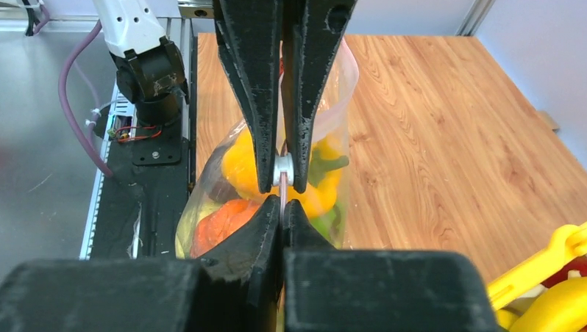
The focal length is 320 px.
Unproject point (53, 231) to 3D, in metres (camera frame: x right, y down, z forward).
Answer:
(-0.310, 0.084, 0.406)

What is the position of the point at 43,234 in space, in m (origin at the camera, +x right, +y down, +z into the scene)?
(-0.320, 0.088, 0.402)

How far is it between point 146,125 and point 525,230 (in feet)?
2.053

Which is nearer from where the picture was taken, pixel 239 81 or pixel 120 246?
pixel 239 81

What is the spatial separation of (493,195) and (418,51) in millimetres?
394

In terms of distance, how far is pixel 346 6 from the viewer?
102mm

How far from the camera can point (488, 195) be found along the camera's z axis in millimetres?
522

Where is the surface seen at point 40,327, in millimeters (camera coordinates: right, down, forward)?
(-24, 15, 30)

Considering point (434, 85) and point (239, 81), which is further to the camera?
point (434, 85)

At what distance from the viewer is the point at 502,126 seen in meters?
0.628

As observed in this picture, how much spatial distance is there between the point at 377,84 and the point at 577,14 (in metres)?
0.398

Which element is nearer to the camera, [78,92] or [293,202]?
[293,202]

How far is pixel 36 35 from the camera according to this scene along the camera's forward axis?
2.037 ft

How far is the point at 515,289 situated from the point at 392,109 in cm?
48.1

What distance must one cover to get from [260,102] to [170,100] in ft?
1.378

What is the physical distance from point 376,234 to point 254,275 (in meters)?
0.422

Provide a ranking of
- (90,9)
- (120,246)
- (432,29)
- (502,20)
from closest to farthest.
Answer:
1. (120,246)
2. (90,9)
3. (502,20)
4. (432,29)

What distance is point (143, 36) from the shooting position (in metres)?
0.394

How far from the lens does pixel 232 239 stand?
3.66 inches

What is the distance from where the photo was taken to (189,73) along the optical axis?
61.5 centimetres

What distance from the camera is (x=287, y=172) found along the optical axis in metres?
0.141

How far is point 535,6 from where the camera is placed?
0.679m

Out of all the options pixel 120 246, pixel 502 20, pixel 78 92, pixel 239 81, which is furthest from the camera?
pixel 502 20
